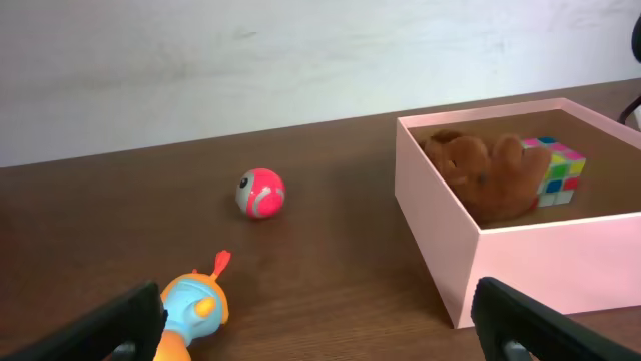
Prompt: If this photo were mirrored horizontally, which would appear on the left, the orange-and-blue toy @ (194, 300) or the brown plush?
Response: the brown plush

Prompt: Rotate this image 180 degrees: would the orange-and-blue toy then appear higher than the puzzle cube @ (559, 184)?
Response: yes

Prompt: If the puzzle cube @ (559, 184) were shoved sideways into the orange-and-blue toy, which side of the puzzle cube @ (559, 184) would take the hit, right or left, as the camera sees it?
Response: left

Prompt: If fog creeps into the image from the bottom edge, which of the puzzle cube @ (559, 184) or the orange-and-blue toy is swallowed first?
Response: the orange-and-blue toy

Prompt: To drag the brown plush away from the centre of the photo, which way should it be pulled, left or right?
Response: right

